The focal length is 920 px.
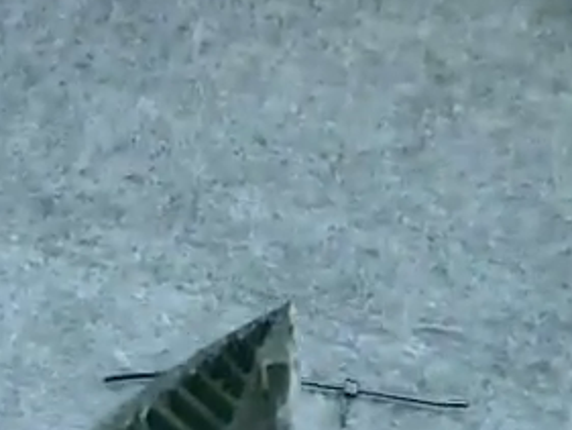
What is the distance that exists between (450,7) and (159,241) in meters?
0.117

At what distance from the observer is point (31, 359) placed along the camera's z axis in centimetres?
28.7

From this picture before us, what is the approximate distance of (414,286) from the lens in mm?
272

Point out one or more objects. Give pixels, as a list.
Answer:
- thin black zip tie (345, 390)

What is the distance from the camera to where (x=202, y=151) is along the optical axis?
290 millimetres

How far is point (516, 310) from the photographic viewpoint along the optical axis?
26.6cm

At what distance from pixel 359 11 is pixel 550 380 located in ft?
0.415

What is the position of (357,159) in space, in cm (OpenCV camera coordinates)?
(2.2, -1.7, 28.2)

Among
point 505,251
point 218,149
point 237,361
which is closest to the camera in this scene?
point 237,361

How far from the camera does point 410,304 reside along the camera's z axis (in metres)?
0.271

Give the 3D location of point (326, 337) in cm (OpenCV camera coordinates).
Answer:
(1.2, 3.6, 27.4)

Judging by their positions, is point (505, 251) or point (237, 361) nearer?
point (237, 361)

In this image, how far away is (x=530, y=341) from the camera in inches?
10.38

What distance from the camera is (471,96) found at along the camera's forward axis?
279mm

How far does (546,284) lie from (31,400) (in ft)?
0.521

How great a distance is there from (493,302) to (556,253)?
0.023 metres

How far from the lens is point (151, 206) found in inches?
11.41

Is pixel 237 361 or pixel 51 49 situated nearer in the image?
pixel 237 361
